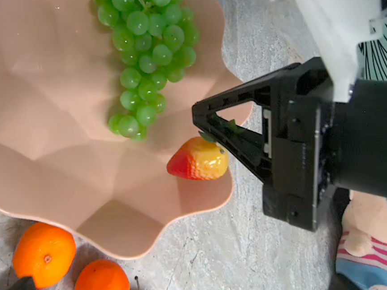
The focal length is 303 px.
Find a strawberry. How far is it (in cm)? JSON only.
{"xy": [197, 160], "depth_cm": 22.2}
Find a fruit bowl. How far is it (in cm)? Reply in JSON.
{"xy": [38, 73], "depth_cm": 25.3}
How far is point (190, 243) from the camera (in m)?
0.31
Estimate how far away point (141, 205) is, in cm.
25.3
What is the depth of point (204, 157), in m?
0.22
